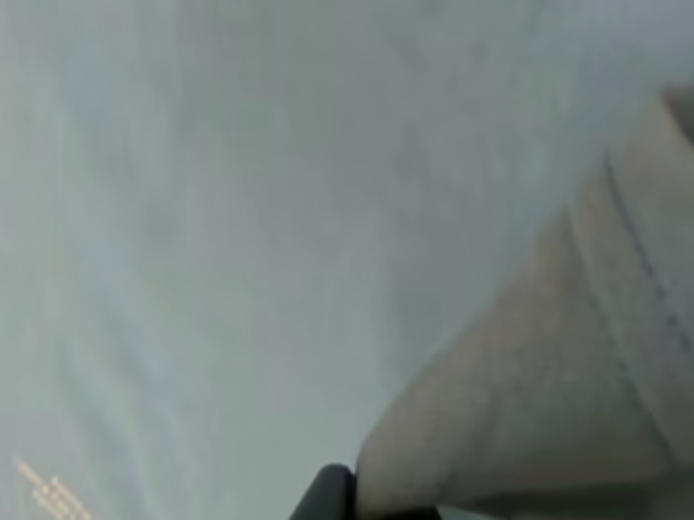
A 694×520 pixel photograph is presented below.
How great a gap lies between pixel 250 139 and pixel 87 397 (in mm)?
120

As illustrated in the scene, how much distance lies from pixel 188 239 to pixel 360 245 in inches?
2.11

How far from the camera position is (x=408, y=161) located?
0.439 feet

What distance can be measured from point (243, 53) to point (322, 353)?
6.8cm

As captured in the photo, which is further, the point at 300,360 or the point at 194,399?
the point at 194,399

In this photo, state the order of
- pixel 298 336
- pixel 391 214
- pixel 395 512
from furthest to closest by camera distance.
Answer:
pixel 298 336, pixel 391 214, pixel 395 512

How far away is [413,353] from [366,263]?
2.1 centimetres

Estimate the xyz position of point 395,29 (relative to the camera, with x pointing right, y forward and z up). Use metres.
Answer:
(0.009, 0.128, 0.042)

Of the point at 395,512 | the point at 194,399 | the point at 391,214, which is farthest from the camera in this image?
the point at 194,399

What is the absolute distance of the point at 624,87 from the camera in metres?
0.101

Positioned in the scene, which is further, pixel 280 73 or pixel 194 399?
pixel 194 399

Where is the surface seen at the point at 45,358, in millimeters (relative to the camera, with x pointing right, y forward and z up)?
(-101, 242, -33)

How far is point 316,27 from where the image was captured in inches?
5.44

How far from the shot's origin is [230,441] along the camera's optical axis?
194 millimetres

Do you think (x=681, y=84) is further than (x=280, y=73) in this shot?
No

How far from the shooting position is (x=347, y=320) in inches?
6.11

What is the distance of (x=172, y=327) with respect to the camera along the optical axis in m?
0.194

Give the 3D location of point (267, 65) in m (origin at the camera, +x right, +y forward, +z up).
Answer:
(-0.016, 0.148, 0.041)

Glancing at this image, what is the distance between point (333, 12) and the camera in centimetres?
13.5

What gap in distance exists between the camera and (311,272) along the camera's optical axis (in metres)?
0.158

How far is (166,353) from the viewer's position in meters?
0.199

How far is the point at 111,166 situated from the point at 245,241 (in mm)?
49
